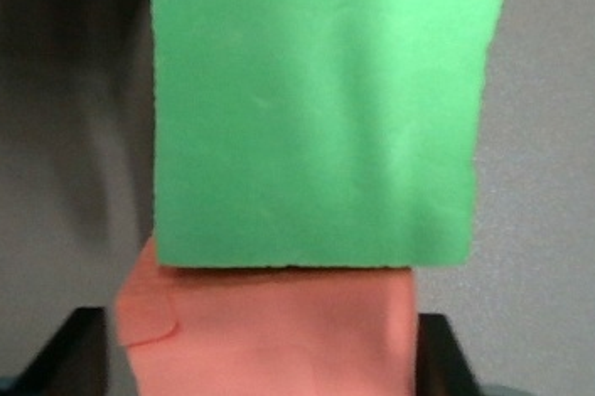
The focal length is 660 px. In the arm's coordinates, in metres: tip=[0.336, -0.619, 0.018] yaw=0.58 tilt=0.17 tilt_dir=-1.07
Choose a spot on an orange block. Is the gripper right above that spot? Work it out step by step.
Orange block: pixel (263, 390)
Going straight down, the gripper lands at: (260, 356)
Offset right in the image ≈ 0.003 m
Offset up in the image ≈ 0.014 m, after correcting for the viewing angle (in raw pixels, the point is below the landing spot)
Image right, in the arm's axes = (cos(yaw), sin(yaw)) = (cos(0.58), sin(0.58)) = (0.836, 0.548)
Image up, in the arm's axes = (-sin(yaw), cos(yaw)) = (-0.548, 0.836)
Move = offset right × image right + offset up × image up = 0.003 × (0.836, 0.548) + 0.014 × (-0.548, 0.836) = (-0.005, 0.013) m
Goal = tip + move = (0.336, -0.619) + (-0.005, 0.013) = (0.331, -0.606) m
Distance to move = √((-0.005)² + 0.013²) = 0.014 m
Lined up (within 0.02 m)? 0.014 < 0.02, so yes
